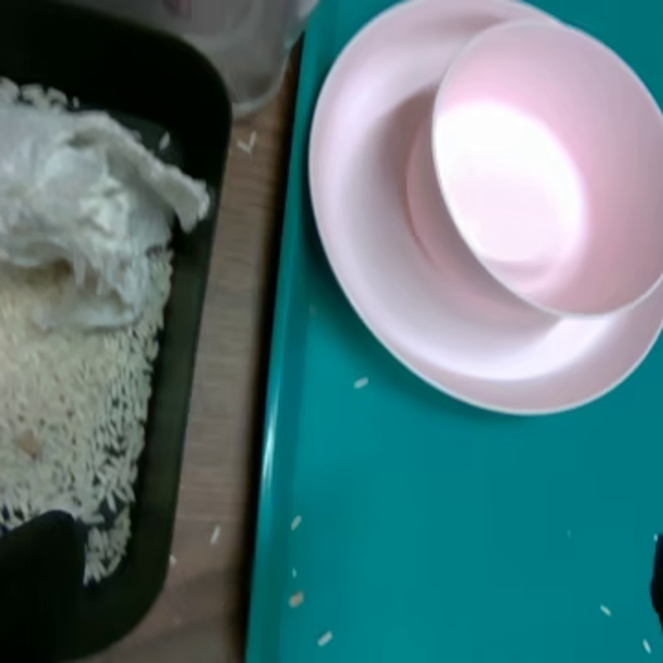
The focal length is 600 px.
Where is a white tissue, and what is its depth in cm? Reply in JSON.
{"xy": [59, 190], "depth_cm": 16.9}
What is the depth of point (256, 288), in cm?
22.9
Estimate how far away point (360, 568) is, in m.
0.227
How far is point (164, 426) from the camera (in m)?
0.200
